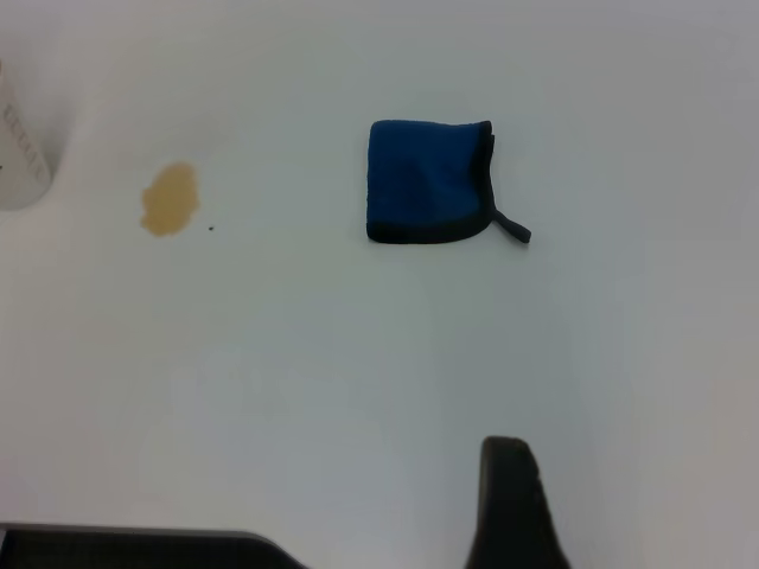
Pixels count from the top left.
1. Tell me the distance from the camera to the stain at column 170, row 200. (Unit: centimeters)
Approximately 61.6 centimeters.
2. need width of the stain at column 170, row 200
(Unit: centimeters)
Approximately 4.8 centimeters.
